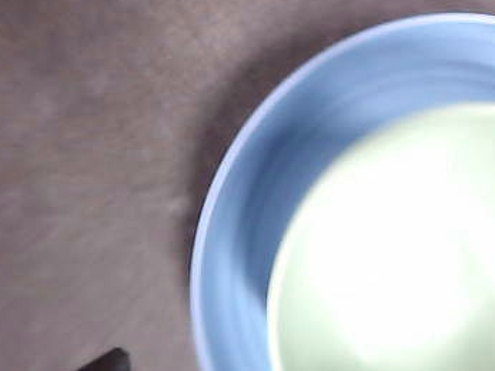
Dragging the blue plate near (410, 64) to the right in the image: toward the centre or away from the centre? -> Away from the centre
Scanning the photo from its right edge to its left, does the centre come before or after the blue plate near (410, 64)? -> After
